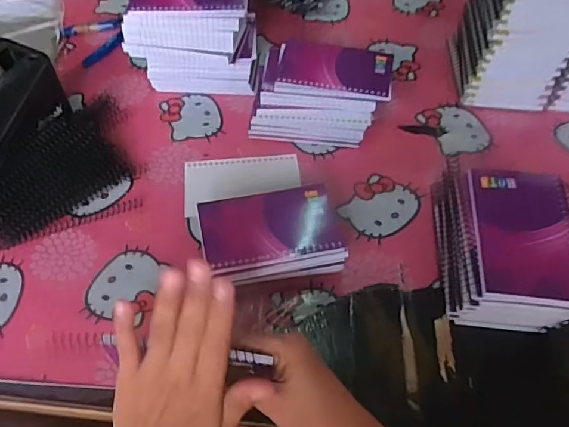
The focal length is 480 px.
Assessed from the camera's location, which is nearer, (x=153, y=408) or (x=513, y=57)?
(x=153, y=408)

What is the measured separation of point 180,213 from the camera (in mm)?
518

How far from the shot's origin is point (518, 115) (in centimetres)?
62.6

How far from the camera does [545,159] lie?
57.9cm

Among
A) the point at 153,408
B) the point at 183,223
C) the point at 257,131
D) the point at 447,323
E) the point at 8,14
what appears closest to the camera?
the point at 153,408

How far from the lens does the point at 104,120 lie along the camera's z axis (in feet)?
1.937

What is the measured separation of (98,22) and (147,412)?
599mm

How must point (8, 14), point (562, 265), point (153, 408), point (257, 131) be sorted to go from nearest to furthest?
point (153, 408) < point (562, 265) < point (257, 131) < point (8, 14)

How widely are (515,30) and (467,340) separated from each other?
0.365 metres

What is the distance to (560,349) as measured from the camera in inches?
17.31

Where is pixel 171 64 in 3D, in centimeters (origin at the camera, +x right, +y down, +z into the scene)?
(-14.4, -18.8, 61.2)

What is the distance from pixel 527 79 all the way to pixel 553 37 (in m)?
0.052

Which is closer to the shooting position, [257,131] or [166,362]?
[166,362]

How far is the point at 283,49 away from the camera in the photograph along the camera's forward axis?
0.605 meters

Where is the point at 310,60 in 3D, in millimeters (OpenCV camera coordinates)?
(29, -180, 589)

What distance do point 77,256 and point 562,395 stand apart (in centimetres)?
47.2

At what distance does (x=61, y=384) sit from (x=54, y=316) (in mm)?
69

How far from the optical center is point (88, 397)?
39.8 centimetres

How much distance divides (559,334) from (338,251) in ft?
0.678

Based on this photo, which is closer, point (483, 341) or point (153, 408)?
point (153, 408)

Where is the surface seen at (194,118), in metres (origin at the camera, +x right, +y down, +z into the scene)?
(-0.115, -0.119, 0.609)

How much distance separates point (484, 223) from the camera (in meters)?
0.433

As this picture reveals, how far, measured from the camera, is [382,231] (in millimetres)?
514
